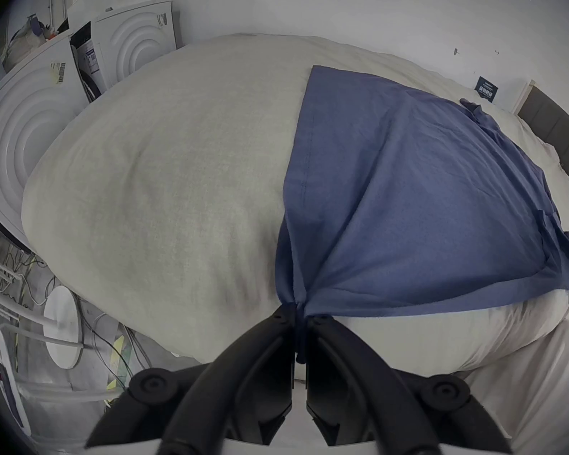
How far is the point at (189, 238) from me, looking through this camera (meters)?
That's 0.163 m.
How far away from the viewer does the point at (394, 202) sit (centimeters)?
That's 17.7 cm.
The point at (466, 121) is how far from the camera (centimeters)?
Maybe 28.6 cm.
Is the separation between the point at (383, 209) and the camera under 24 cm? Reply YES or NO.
YES
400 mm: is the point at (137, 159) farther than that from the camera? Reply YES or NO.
NO
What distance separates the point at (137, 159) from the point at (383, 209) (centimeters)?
29.9 cm or so.
